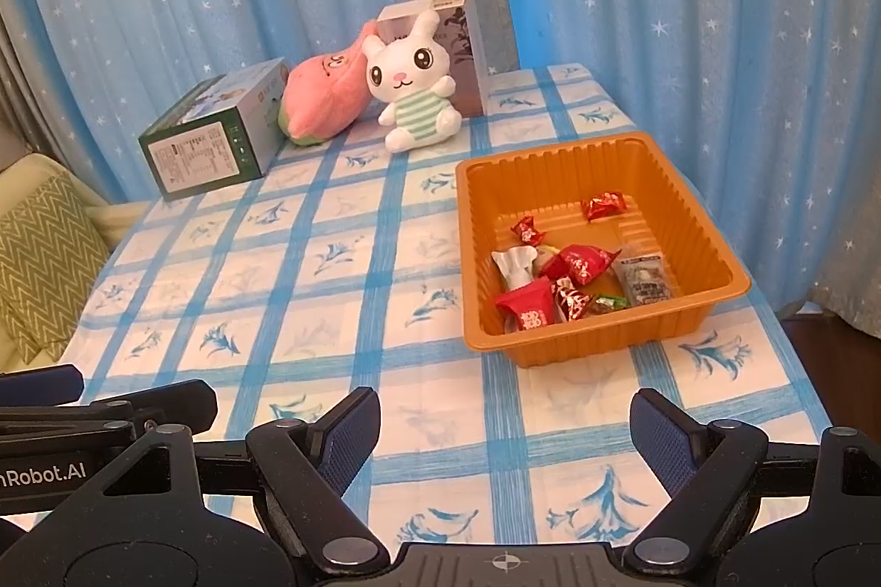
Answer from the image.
Of the white bunny plush near [409, 68] and the glossy red snack packet near [532, 303], the one sitting further away is the white bunny plush.
Of the orange tray near [548, 181] and the small carton near [220, 136], nearest the camera position is the orange tray.
From the image, the width of the orange tray near [548, 181] is estimated at 21.6 centimetres.
distance from the glossy red snack packet near [532, 303] to the small carton near [220, 136] is roughly 59.2 centimetres
The distance from the pink plush near [326, 87] to the orange tray near [548, 181] is 42.3 centimetres.
